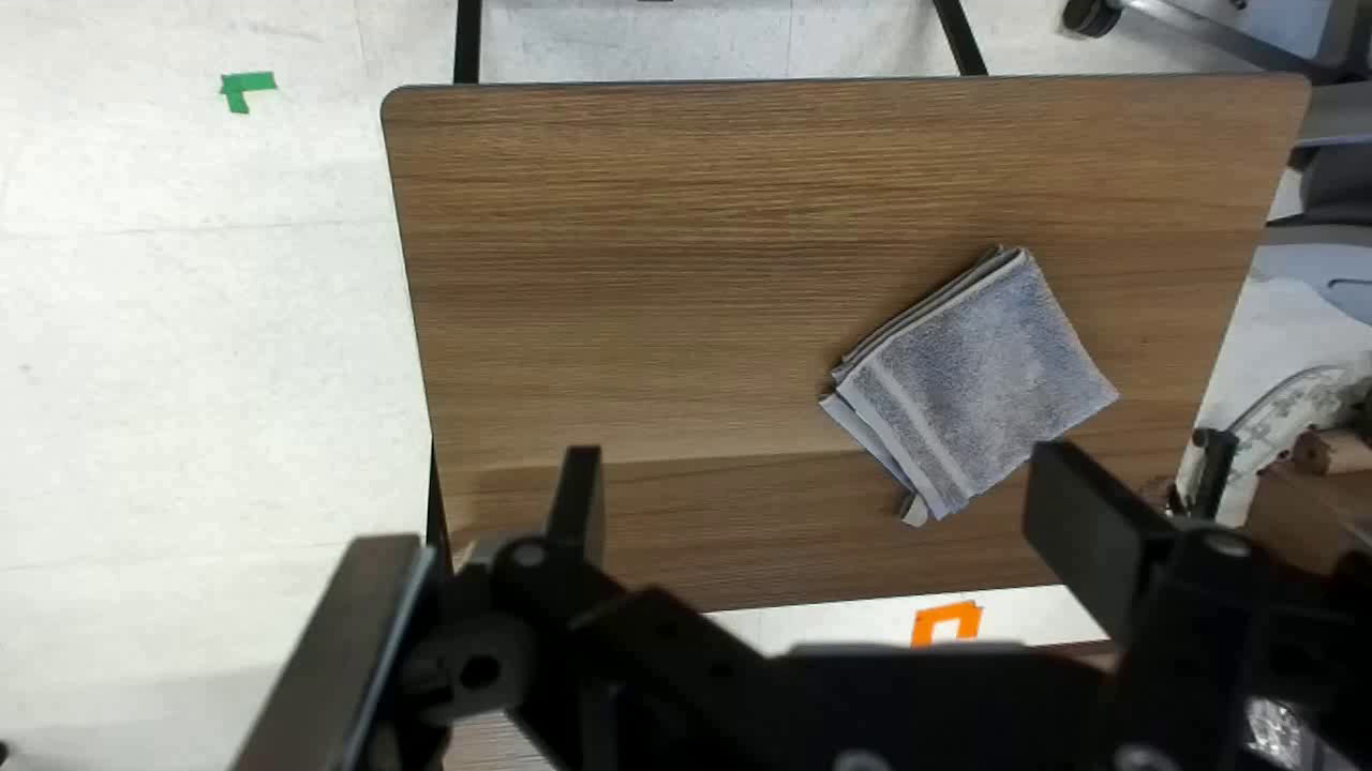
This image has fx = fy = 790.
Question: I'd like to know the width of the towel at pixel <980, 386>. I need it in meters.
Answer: About 0.186 meters across.

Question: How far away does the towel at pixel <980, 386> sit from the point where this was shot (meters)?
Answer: Estimated at 0.636 meters.

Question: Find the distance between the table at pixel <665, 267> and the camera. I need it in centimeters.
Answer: 56.9 centimeters.

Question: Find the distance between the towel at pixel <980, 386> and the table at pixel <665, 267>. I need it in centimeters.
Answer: About 27.5 centimeters apart.

